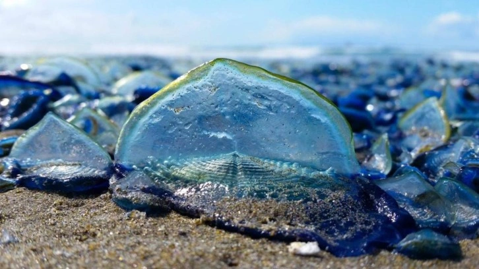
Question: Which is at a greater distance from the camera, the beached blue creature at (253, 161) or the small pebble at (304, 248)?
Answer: the beached blue creature

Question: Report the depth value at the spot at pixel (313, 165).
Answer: 143 mm

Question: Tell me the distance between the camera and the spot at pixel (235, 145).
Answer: 145 mm

